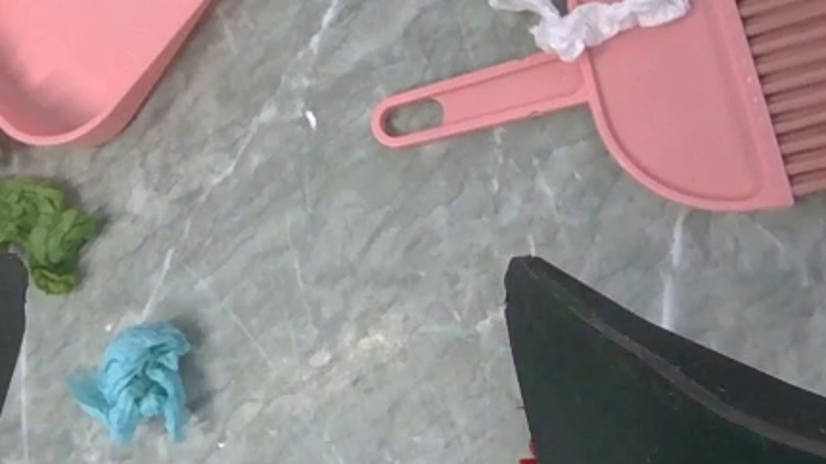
Operator: Taking max over x of the image's centre point and the green wad located at (35,229), which would be picked, the object or the centre?
(a) the centre (b) the object
Robot: (a)
Operator: Were the photo reflected across its horizontal midline, where would the teal wad located at (135,380) end up, right or left?
(a) left (b) right
Robot: (a)
